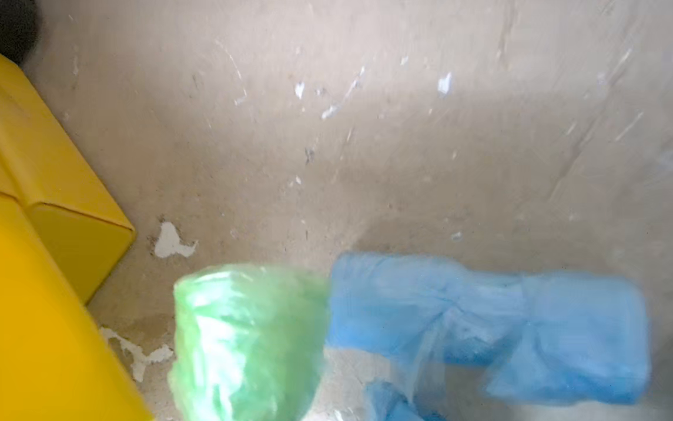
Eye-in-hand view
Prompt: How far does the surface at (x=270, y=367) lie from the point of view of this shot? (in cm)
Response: roughly 7.8 cm

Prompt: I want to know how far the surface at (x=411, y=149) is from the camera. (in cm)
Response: roughly 20.0 cm

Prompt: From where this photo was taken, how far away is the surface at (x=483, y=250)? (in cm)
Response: roughly 18.3 cm

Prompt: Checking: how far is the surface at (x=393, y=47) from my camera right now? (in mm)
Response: roughly 213 mm

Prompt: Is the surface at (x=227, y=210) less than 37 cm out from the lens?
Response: yes

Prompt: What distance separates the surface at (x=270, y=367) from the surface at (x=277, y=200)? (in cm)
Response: roughly 13.9 cm

